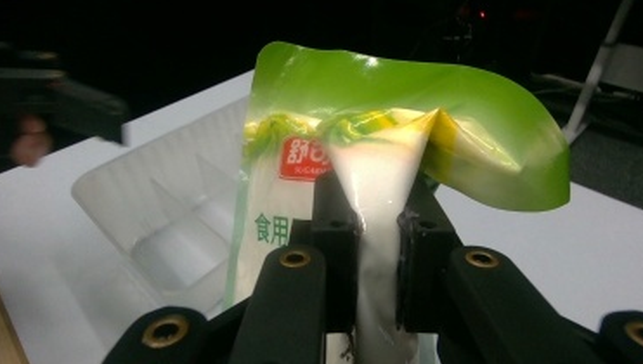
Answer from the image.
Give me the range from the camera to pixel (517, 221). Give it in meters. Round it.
about 0.4 m
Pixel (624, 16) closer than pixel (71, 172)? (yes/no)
no
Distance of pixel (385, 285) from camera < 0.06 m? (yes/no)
no
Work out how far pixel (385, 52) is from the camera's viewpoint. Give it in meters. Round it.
about 1.7 m
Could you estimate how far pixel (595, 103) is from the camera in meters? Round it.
about 1.7 m
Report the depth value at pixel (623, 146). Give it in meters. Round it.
about 1.5 m
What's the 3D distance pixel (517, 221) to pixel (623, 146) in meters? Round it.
about 1.6 m
